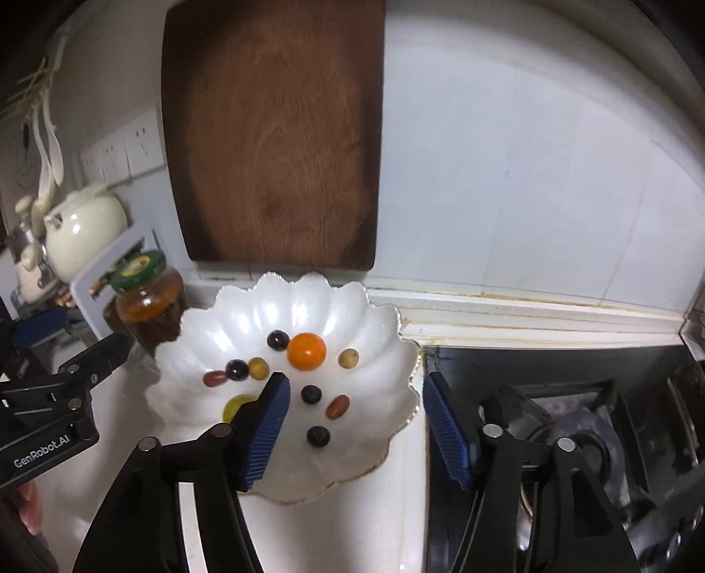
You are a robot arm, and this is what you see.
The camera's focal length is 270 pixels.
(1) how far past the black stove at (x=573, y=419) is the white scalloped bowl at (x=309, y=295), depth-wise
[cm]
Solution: 16
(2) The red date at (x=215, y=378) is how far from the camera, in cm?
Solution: 28
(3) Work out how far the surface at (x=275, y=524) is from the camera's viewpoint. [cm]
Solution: 18
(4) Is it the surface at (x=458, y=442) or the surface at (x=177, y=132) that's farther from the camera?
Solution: surface at (x=177, y=132)
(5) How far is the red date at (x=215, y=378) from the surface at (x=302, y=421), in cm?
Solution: 12
